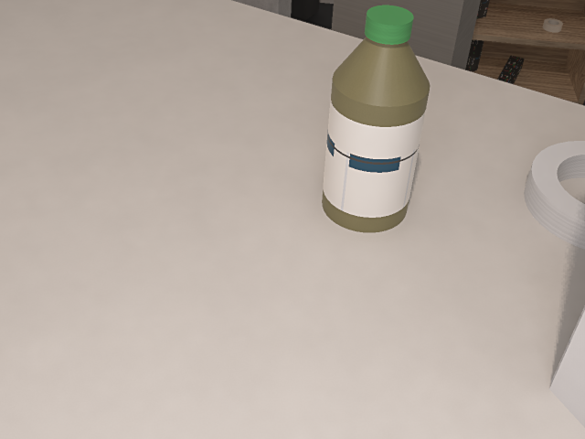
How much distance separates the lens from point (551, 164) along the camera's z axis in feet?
1.868

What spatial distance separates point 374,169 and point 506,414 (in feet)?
0.594

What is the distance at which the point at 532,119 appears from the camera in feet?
2.182

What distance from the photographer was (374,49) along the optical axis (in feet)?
1.513

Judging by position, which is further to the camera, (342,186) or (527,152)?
(527,152)

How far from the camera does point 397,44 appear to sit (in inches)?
18.03

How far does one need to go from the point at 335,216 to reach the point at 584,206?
0.602 feet

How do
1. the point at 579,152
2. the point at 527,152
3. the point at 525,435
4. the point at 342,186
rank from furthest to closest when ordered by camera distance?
the point at 527,152 > the point at 579,152 > the point at 342,186 > the point at 525,435

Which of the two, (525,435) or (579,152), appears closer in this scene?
(525,435)

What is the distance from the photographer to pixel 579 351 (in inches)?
15.71

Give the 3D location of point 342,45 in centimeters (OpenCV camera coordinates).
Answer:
(5.3, -18.5, 76.3)

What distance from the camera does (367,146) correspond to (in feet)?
1.590

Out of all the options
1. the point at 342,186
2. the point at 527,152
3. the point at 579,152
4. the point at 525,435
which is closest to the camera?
the point at 525,435

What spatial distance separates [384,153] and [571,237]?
0.529ft

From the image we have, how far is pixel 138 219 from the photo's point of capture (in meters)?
0.535

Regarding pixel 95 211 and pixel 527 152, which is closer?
pixel 95 211

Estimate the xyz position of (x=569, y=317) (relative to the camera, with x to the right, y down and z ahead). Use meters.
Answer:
(0.184, 0.065, 0.477)

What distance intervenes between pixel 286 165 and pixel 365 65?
15.0 cm

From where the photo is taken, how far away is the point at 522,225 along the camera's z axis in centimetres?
54.8

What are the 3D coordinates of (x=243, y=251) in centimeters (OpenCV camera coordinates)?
(-3.5, 2.3, 51.2)

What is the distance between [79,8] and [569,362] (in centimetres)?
64.5

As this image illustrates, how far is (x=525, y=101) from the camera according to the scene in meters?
0.689

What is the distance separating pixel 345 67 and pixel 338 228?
4.84 inches
